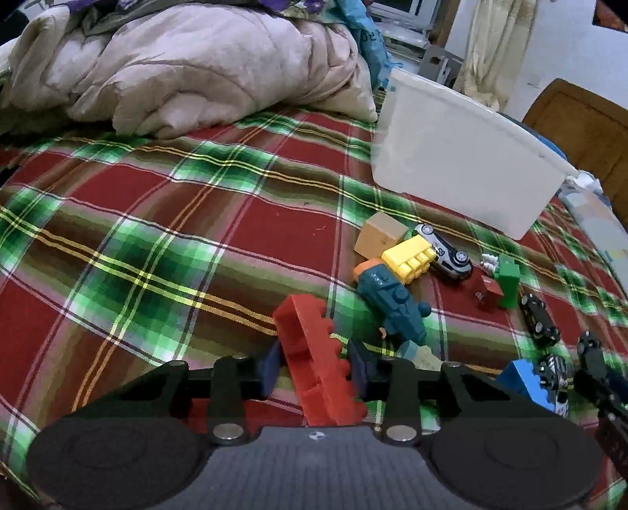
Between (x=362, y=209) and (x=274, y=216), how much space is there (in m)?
0.091

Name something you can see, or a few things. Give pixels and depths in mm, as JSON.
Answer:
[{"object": "long red plastic building brick", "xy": [318, 361], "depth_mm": 127}]

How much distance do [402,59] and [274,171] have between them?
2121mm

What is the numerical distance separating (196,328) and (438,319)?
0.163 meters

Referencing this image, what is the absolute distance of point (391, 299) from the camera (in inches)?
7.17

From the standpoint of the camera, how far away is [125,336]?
141 millimetres

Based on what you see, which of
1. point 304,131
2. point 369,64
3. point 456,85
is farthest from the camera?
point 456,85

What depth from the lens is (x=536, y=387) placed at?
142 mm

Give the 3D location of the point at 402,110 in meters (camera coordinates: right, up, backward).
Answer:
(0.093, 0.176, -0.259)

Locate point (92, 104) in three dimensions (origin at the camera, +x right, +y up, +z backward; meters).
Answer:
(-0.305, 0.239, -0.259)

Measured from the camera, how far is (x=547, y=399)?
0.135 metres

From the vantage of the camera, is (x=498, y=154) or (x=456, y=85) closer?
(x=498, y=154)

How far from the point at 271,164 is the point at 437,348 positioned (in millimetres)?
243

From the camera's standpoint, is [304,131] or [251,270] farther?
[304,131]

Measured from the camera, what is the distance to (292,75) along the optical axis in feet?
1.277

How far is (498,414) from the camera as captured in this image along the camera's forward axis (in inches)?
2.33

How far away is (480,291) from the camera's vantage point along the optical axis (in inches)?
8.40

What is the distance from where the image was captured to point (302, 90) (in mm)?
448
